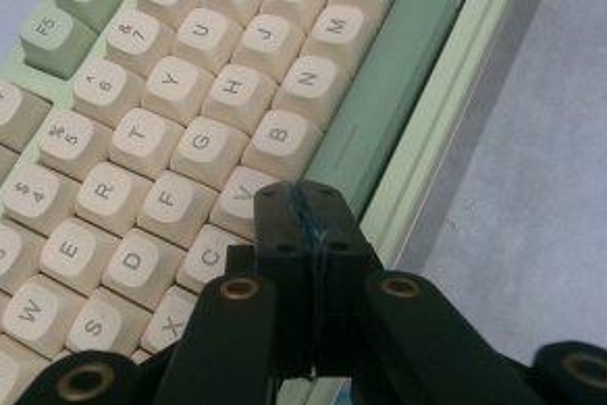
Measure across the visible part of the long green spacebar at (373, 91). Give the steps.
True size ≈ 1.7 cm
Edge pixels: (354, 82), (410, 110)
Apparent size = √((410 - 354)² + (110 - 82)²) = 63 px
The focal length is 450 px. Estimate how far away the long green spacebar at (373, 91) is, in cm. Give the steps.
Distance from the camera = focal length · true size / apparent size = 450 · 1.7 / 63 = 12.1 cm
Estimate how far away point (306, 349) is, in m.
0.089
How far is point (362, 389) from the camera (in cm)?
8.4
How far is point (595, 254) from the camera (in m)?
0.123
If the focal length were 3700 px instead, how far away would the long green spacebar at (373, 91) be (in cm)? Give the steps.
Distance from the camera = focal length · true size / apparent size = 3700 · 1.7 / 63 = 99.8 cm
